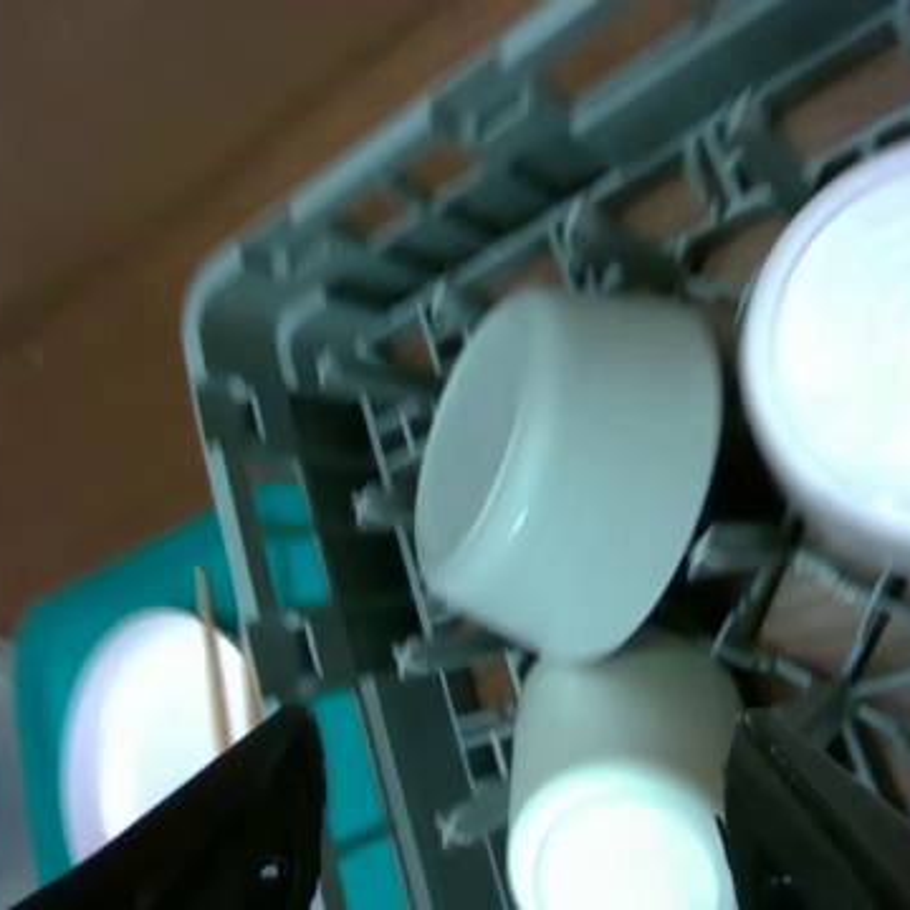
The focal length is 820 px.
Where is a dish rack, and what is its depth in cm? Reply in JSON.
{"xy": [582, 173], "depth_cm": 31.3}
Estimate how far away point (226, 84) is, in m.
0.413
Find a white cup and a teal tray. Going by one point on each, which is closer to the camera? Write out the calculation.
White cup: pixel (575, 420), depth ~ 20.4 cm
Teal tray: pixel (142, 582), depth ~ 47.6 cm
Compare the depths: 20.4 < 47.6
Closer: white cup
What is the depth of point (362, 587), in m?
0.334
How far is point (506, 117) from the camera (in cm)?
27.5
